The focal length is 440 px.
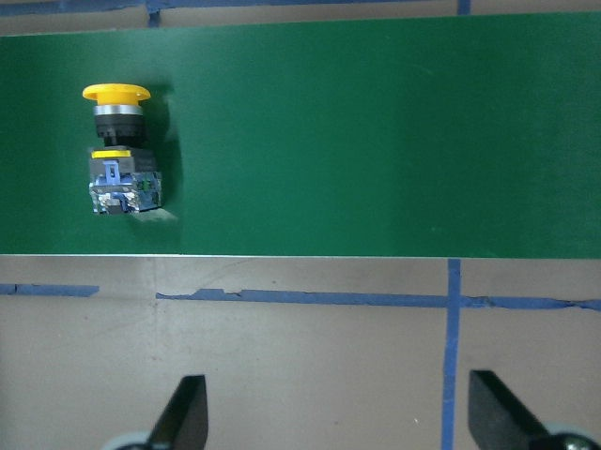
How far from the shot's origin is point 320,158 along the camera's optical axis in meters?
0.283

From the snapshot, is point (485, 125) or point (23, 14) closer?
point (485, 125)

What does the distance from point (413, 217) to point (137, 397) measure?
29.6 cm

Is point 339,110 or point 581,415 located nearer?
point 339,110

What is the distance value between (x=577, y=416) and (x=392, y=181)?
10.42 inches

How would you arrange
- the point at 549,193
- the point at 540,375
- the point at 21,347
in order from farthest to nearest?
the point at 21,347 > the point at 540,375 > the point at 549,193

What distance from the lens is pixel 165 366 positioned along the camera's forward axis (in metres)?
0.388

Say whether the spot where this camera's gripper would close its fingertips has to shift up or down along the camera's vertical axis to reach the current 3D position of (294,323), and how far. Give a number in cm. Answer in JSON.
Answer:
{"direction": "down", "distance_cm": 2.7}

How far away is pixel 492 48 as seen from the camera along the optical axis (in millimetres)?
267

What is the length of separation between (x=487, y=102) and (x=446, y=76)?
0.099 ft

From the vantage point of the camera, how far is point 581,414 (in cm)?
35.8

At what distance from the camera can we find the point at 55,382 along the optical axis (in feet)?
1.291

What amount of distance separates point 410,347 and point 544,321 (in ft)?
0.356

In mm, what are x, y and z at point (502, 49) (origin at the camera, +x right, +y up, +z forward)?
(122, 108, 266)

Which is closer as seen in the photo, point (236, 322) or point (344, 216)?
point (344, 216)

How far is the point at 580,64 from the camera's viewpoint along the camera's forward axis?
0.263m

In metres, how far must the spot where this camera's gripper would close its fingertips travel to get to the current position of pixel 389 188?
0.152

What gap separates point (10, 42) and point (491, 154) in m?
0.327

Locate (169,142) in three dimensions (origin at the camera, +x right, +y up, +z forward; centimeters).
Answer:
(-8.9, 5.6, 29.3)

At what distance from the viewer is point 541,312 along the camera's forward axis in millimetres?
352

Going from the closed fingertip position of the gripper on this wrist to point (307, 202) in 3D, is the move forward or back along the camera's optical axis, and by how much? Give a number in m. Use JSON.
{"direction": "forward", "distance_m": 0.126}

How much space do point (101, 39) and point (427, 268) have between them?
0.959ft

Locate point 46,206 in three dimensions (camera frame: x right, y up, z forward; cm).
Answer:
(-17.9, 1.3, 30.5)

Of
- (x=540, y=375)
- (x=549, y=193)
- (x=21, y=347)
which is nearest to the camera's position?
(x=549, y=193)

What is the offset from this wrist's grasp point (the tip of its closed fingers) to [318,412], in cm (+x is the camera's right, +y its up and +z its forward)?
(0.2, -10.5, 21.9)

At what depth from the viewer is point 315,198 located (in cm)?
28.6

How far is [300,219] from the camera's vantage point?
0.943 feet
